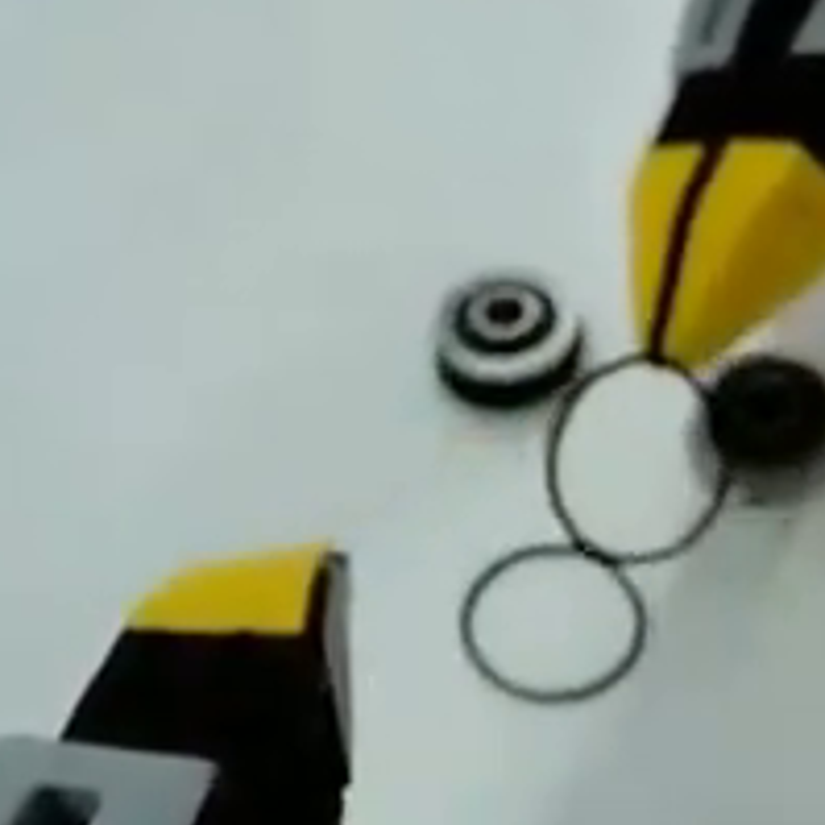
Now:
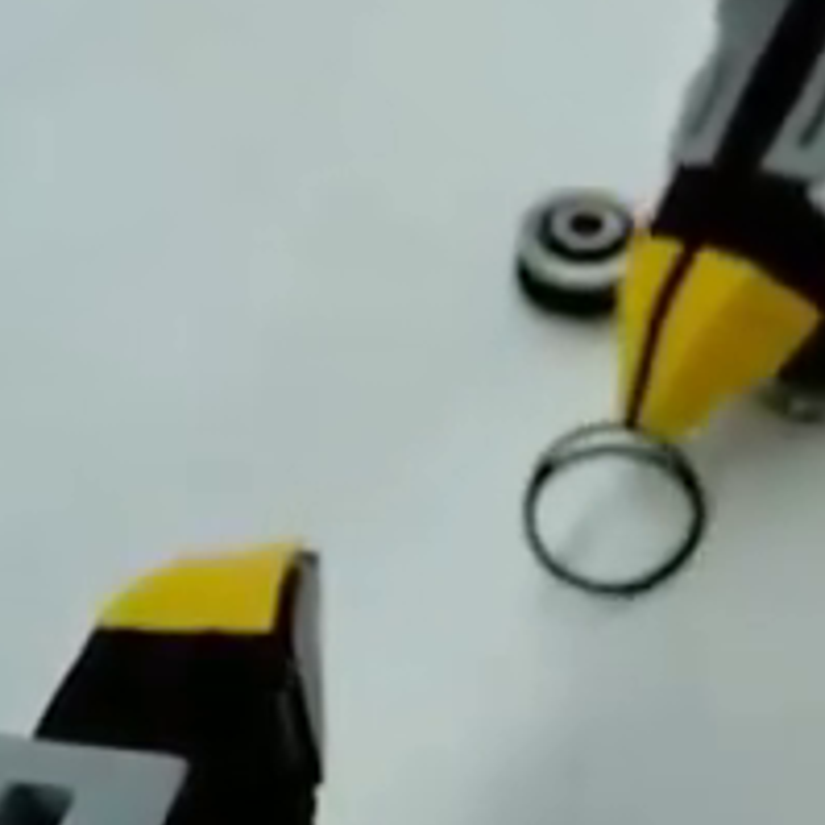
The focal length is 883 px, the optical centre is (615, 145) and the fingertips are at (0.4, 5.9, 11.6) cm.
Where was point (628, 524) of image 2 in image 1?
[574, 625]
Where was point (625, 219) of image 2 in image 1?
[546, 299]
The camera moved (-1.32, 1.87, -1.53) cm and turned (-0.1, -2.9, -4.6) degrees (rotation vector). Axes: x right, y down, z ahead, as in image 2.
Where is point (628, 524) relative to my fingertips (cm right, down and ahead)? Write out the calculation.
Match in image 1: (574, 625)
Lens distortion: too large to triangulate
Estimated depth ≈ 20.8 cm
Right of the camera ≈ 0.3 cm
Down from the camera ≈ 9.5 cm
From the fingertips = (right, down, depth) − fingertips = (0.3, 9.5, 20.8) − (0.4, 5.9, 11.6) = (-0.1, 3.6, 9.2) cm
Between the fingers? no
